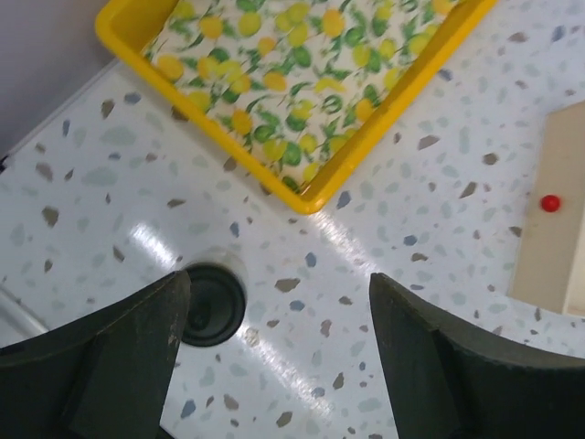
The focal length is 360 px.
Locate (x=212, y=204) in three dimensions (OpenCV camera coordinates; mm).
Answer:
(-89, -19, 369)

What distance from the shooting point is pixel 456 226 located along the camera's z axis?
40.8 centimetres

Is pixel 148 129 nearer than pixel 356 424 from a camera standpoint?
Yes

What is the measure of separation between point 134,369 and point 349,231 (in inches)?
12.26

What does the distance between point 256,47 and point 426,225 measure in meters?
0.261

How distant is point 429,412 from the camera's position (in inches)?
3.34

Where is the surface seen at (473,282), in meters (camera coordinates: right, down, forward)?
(0.205, 0.070, 0.413)

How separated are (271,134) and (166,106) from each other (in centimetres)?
11.3

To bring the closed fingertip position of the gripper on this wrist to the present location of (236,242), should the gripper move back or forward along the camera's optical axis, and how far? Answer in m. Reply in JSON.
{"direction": "forward", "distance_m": 0.225}

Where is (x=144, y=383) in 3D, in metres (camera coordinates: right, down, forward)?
(-0.045, 0.048, 0.104)

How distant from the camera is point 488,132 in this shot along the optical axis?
16.16 inches

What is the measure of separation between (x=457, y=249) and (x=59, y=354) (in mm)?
410

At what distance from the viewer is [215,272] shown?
263mm

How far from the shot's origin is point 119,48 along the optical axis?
0.298 meters

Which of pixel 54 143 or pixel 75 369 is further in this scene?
pixel 54 143

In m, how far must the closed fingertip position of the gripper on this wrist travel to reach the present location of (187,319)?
0.136

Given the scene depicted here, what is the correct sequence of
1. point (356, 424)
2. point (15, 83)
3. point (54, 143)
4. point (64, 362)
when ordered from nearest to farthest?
point (64, 362) → point (15, 83) → point (54, 143) → point (356, 424)

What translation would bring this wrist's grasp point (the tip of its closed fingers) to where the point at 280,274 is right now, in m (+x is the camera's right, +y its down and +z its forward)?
(-0.011, 0.031, 0.233)

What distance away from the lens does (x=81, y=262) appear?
0.353 meters

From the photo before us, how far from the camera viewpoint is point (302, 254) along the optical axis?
38.4 cm

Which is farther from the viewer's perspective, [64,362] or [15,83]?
[15,83]

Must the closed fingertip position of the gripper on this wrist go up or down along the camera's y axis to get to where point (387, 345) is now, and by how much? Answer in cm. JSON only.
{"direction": "down", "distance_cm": 1.8}

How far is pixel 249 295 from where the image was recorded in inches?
14.85

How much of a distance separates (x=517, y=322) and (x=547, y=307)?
6.1 cm

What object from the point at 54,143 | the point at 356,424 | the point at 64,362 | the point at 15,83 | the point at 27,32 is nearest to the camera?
the point at 64,362

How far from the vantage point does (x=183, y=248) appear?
1.202ft

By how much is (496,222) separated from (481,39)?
212mm
